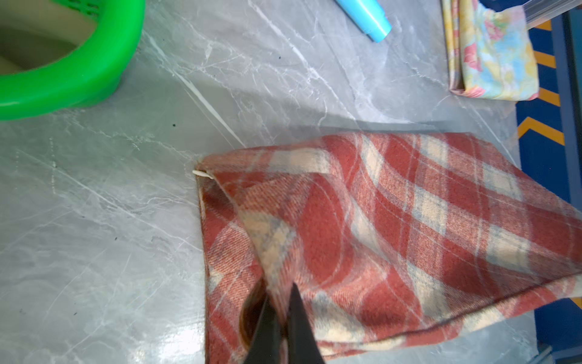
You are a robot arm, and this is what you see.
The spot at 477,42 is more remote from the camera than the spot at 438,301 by 13 centimetres.
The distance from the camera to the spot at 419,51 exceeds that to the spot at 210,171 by 16 centimetres.
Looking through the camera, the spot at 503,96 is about 39 centimetres away.
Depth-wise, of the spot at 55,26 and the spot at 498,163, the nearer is the spot at 55,26.
